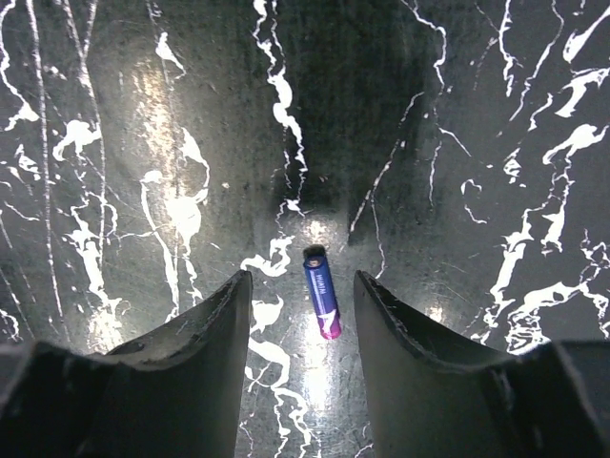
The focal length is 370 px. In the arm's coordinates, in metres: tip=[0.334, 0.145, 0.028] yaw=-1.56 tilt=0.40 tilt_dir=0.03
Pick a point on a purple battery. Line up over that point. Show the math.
Purple battery: at (316, 262)
Spot straight below the gripper: (305, 261)
Gap right in the image: about 0.005 m
Gap up in the image: about 0.000 m
Image right, in the arm's axes = (cos(yaw), sin(yaw)) = (cos(-1.56), sin(-1.56)) = (0.011, -1.000)
Image up, in the arm's axes = (-sin(yaw), cos(yaw)) = (1.000, 0.011)
Move = gap right * image right + gap up * image up = 0.005 * (0.011, -1.000) + 0.000 * (1.000, 0.011) = (0.000, -0.005) m
Goal = tip + move = (0.334, 0.145) + (0.000, -0.005) = (0.334, 0.140) m
Length of the move = sqrt(0.000^2 + (-0.005)^2) = 0.005 m
Lined up before the move (within 0.02 m)? 0.005 < 0.02, so yes
